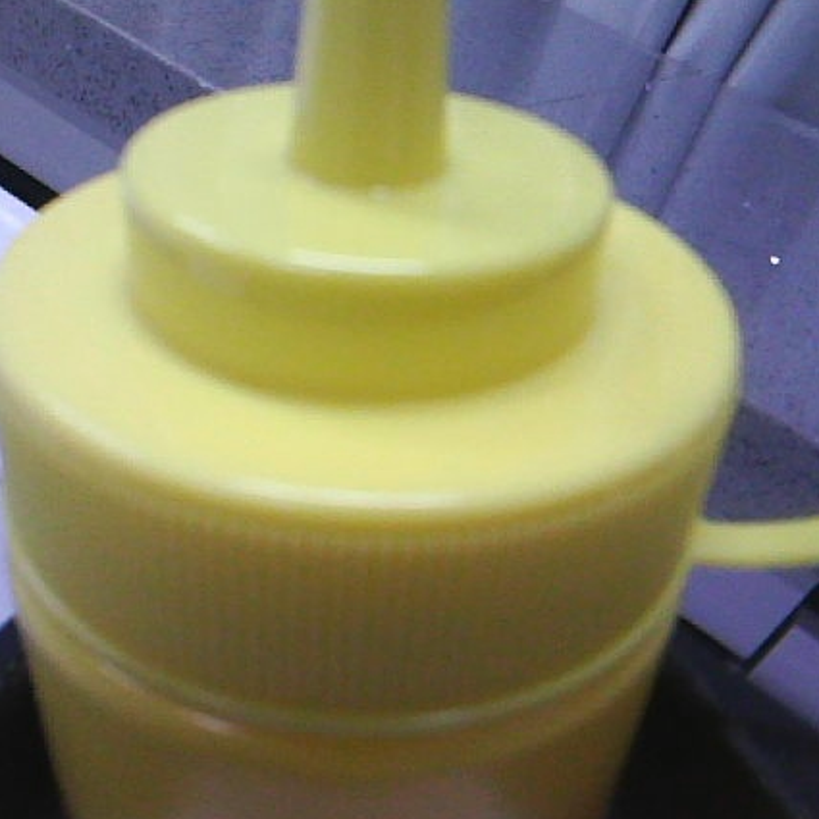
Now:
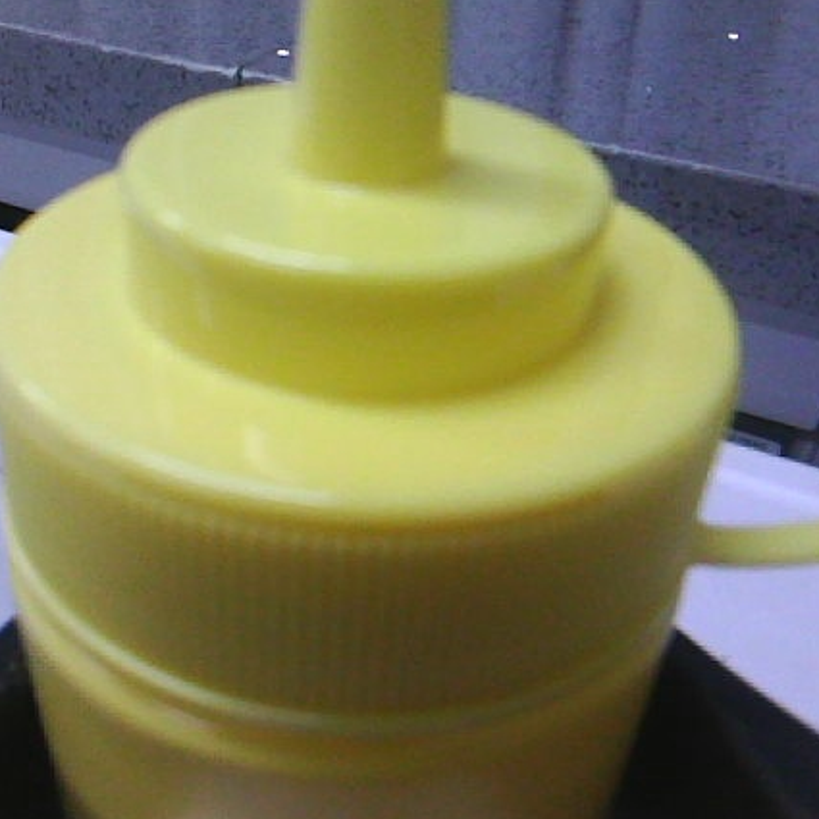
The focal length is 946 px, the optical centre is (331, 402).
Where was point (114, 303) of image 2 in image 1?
moved
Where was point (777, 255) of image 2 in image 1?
[772, 493]
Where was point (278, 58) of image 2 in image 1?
hidden
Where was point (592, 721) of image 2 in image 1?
on the gripper
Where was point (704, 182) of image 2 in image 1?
hidden
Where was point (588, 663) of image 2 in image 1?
on the gripper
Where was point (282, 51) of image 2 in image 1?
hidden
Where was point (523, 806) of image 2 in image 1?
on the gripper
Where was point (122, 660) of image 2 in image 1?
moved
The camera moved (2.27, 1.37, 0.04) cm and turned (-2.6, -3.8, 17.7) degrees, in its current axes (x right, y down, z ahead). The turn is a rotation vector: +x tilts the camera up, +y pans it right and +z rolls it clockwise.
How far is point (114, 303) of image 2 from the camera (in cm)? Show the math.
In image 1: it moved, so can't triangulate
Depth ~ 7.2 cm
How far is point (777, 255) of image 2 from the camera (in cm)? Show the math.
In image 1: (772, 493)
Lens distortion: small
Without the rotation = (772, 493) rotated by (2.6, 3.8, -17.7) degrees = (850, 300)
Shift in x = 850 - 777 = 73 px
Pixels from centre = 850 - 331 = 519 px
Depth = (focal length * move right - pixels from centre * move ahead) / shift = (946 * 2.27 - 519 * 0.04) / 73 = (2147.42 - 20.76) / 73 = 2126.66 / 73 = 29.1 cm
